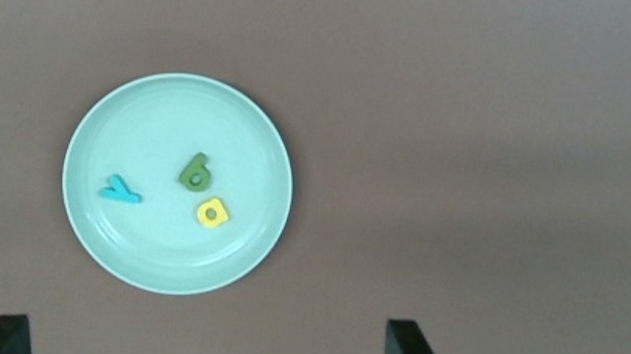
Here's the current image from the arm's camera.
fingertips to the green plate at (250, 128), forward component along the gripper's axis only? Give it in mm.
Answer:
~368mm
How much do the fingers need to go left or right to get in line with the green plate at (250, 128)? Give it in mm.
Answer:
12mm to the right
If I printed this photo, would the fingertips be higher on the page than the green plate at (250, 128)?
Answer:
no
